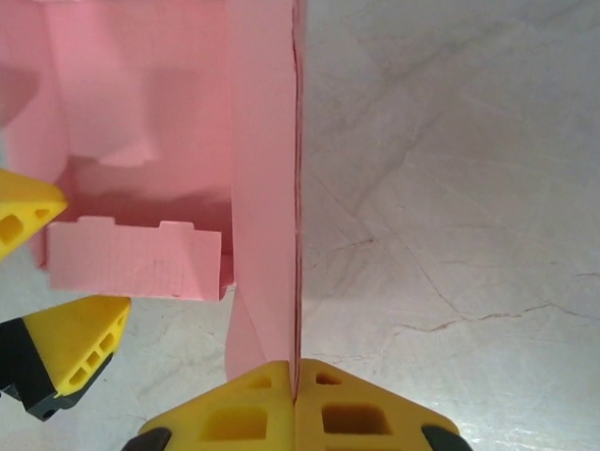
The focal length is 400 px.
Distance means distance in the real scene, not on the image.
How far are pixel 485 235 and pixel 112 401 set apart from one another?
318 millimetres

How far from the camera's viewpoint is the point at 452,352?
19.0cm

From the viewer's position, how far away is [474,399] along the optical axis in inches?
7.34

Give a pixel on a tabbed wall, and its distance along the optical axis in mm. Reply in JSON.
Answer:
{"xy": [134, 260], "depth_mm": 220}

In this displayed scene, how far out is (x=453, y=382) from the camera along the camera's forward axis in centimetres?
19.1

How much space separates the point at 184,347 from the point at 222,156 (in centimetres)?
14.1

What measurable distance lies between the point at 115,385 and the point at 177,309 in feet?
0.35

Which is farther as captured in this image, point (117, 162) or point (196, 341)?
point (196, 341)

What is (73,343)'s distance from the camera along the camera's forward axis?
0.724 feet

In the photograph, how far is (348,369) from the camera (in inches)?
8.58

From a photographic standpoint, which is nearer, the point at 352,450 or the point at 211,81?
the point at 352,450

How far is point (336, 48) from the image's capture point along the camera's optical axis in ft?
0.70

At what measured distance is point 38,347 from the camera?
21.8 cm

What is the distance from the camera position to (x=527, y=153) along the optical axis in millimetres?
173

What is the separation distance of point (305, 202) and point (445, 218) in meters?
0.08

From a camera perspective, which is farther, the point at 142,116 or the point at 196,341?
the point at 196,341

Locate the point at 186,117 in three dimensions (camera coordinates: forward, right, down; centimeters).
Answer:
(22.8, -6.5, -6.2)

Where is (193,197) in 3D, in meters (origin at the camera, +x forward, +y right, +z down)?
(0.242, -0.065, -0.017)
